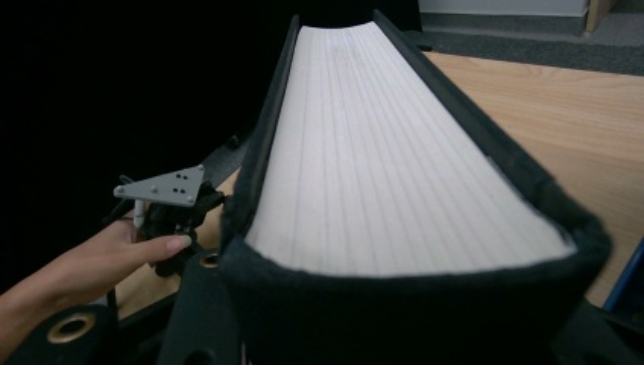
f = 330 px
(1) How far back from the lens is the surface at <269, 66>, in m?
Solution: 1.591 m
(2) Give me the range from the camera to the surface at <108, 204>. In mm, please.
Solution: 1308 mm
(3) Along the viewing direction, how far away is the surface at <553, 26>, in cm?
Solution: 133.0 cm
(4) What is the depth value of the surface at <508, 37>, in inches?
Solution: 56.9 in
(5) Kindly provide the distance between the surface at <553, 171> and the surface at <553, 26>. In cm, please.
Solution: 138.2 cm
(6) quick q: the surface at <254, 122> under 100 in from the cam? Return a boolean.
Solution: true
